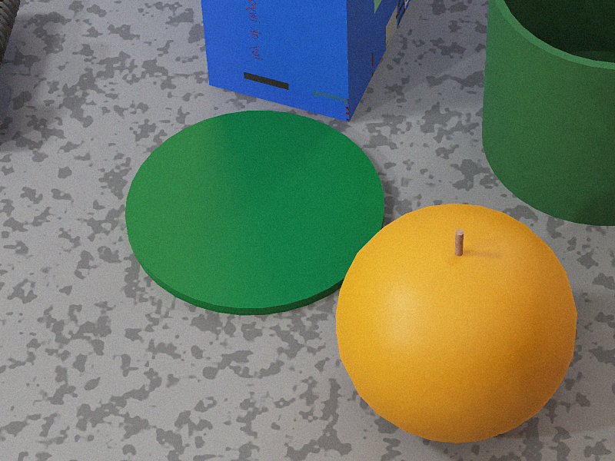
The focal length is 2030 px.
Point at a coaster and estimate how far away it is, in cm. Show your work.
Position in the image: (253, 212)
Endpoints: (125, 212), (383, 212)
Apparent span = 383 − 125 = 258 px
True span ≈ 9.2 cm
Distance = focal length × true span ÷ apparent span = 2030 × 9.2 ÷ 258 = 72.4 cm
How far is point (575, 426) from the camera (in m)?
0.665
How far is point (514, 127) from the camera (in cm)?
70.4
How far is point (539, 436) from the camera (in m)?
0.663
